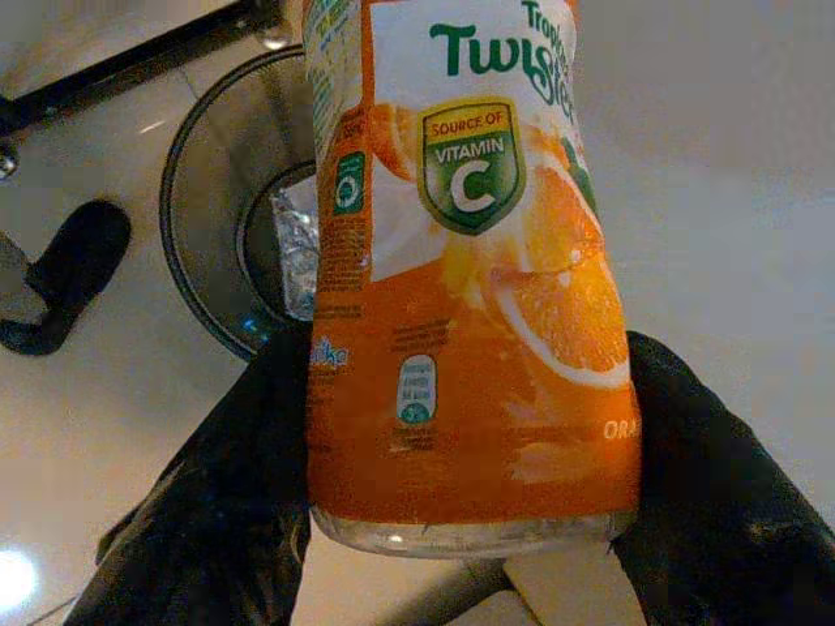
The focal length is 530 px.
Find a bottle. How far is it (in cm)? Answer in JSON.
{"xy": [474, 420], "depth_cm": 6.5}
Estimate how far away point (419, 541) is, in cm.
6.6
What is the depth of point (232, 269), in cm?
53.5
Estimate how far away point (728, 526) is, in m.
0.061
